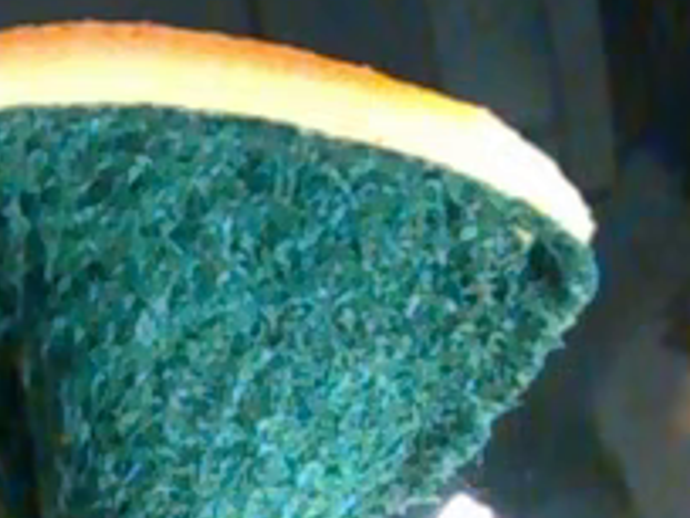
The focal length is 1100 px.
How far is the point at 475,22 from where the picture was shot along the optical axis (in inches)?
8.42

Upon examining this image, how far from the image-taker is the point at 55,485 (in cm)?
7.1

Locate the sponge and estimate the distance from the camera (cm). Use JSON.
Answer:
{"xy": [153, 336], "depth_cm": 7.0}

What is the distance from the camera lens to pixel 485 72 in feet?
0.713

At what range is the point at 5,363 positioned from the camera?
7.1cm

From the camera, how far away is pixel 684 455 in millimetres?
260

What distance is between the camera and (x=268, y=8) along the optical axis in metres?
0.192

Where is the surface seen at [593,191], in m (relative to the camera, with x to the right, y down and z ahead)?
(0.049, -0.014, 0.235)

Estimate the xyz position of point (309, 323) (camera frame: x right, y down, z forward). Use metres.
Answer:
(-0.003, 0.004, 0.074)

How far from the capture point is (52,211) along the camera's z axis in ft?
0.225

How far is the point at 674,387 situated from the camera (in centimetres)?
25.5
